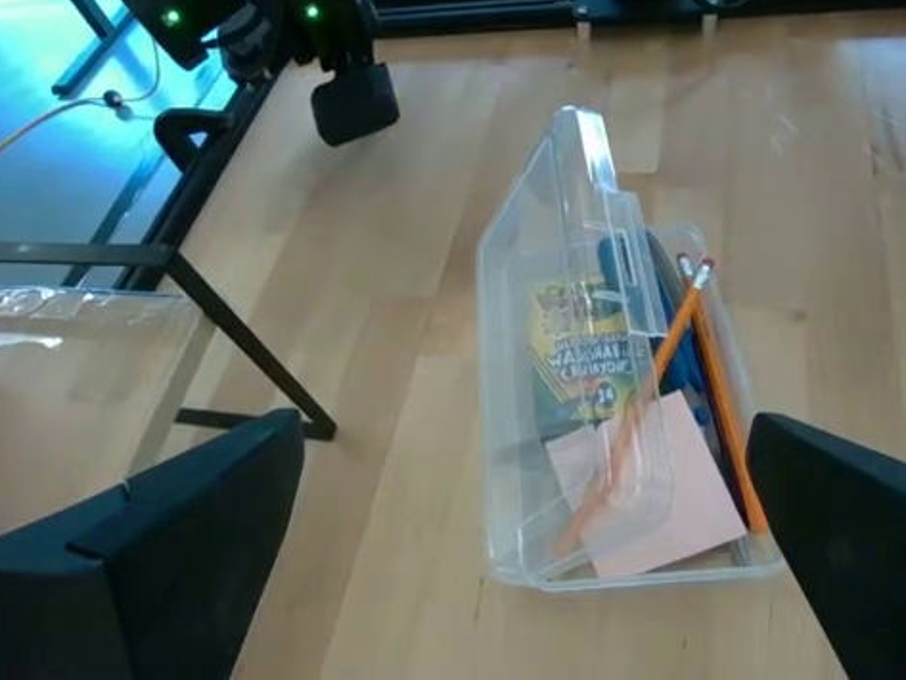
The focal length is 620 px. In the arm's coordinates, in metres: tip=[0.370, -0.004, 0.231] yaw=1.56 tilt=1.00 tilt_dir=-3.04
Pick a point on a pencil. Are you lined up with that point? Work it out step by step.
Pencil: pixel (719, 384)
Spot straight below the gripper: (576, 671)
Gap right in the image ≈ 0.096 m
Gap up in the image ≈ 0.142 m
Image right, in the arm's axes = (cos(yaw), sin(yaw)) = (cos(1.56), sin(1.56)) = (0.011, 1.000)
Image up, in the arm's axes = (-sin(yaw), cos(yaw)) = (-1.000, 0.011)
Move = gap right × image right + gap up × image up = 0.096 × (0.011, 1.000) + 0.142 × (-1.000, 0.011) = (-0.141, 0.098) m
Target = tip + move = (0.370, -0.004) + (-0.141, 0.098) = (0.229, 0.094) m
Length of the move = √((-0.141)² + 0.098²) = 0.172 m
Lined up (within 0.02 m)? 0.172 ≥ 0.02, so no
